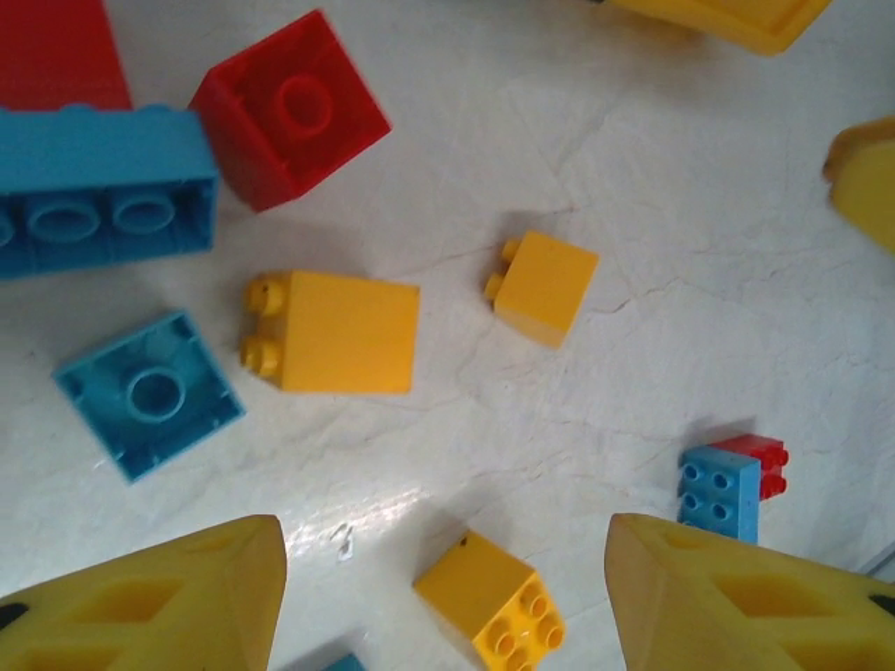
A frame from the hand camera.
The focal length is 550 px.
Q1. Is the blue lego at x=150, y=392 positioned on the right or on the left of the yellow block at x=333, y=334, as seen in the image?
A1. left

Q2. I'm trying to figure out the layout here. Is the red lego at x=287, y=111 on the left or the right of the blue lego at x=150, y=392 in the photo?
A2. right

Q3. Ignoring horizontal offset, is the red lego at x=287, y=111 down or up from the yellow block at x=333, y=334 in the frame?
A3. up

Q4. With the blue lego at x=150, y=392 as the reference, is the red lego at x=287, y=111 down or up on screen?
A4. up

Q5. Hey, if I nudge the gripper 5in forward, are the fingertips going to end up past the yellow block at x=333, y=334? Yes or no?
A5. yes

